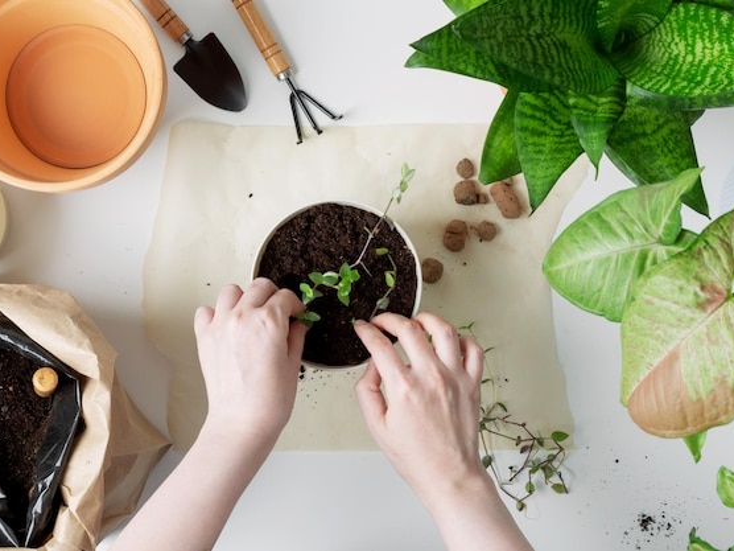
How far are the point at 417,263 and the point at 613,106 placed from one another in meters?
0.28

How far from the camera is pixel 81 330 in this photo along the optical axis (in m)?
0.79

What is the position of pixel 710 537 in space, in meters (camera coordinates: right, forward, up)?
(0.43, 0.92, -0.33)

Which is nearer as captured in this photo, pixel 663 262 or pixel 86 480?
pixel 663 262

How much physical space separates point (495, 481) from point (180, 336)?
445mm

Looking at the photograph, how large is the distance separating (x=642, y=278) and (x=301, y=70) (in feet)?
1.77

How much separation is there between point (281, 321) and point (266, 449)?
0.43 ft

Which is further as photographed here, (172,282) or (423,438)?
(172,282)

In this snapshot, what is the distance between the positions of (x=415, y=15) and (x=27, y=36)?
1.59 feet

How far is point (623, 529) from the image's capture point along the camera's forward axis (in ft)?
3.04

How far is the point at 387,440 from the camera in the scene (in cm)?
72

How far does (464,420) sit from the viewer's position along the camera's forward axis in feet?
2.33

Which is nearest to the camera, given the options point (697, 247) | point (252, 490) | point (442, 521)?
point (697, 247)

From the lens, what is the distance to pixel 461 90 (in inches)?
36.7

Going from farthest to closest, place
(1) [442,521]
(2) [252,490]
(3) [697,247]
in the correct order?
(2) [252,490]
(1) [442,521]
(3) [697,247]

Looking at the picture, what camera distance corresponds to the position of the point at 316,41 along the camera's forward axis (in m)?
0.92

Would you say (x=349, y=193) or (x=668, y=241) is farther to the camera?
(x=349, y=193)

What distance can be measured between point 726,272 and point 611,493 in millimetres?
491

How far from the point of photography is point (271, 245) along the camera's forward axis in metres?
0.80

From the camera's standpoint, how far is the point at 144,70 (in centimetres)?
88

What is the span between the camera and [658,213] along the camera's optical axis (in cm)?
55

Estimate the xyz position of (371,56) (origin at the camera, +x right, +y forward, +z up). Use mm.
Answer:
(6, 926, 280)

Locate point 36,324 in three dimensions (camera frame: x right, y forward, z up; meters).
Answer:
(-0.36, 0.78, -0.05)
